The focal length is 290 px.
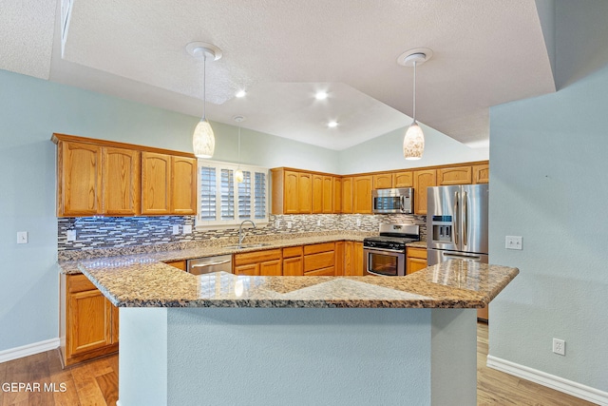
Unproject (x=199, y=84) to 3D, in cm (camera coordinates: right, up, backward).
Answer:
(-79, 91, -220)

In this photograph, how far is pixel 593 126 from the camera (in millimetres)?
2131

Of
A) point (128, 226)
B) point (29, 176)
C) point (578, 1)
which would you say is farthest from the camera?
point (128, 226)

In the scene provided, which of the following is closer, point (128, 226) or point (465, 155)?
point (128, 226)

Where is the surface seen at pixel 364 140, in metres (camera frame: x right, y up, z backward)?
(1.21, 1.26, -5.80)

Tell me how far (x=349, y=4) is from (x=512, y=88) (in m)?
1.68

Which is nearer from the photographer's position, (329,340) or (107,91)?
(329,340)

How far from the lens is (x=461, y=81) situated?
2105 millimetres

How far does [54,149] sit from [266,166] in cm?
274

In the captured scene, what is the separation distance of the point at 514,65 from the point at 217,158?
353 centimetres

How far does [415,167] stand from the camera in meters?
4.85

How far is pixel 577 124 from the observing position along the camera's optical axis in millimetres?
2195

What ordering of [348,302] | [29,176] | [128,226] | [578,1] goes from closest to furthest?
[348,302] → [578,1] → [29,176] → [128,226]

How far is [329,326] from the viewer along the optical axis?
1.30 meters

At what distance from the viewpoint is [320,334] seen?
130cm

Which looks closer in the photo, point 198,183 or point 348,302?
point 348,302

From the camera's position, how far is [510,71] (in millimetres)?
1970

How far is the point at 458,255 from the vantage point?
373 centimetres

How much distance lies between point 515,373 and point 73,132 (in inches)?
188

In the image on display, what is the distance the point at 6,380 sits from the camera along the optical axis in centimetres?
237

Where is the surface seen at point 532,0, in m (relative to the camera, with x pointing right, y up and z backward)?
(1.03, 0.91, -1.30)

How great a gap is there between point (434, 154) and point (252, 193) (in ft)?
10.4

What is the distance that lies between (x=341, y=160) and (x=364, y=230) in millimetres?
1609
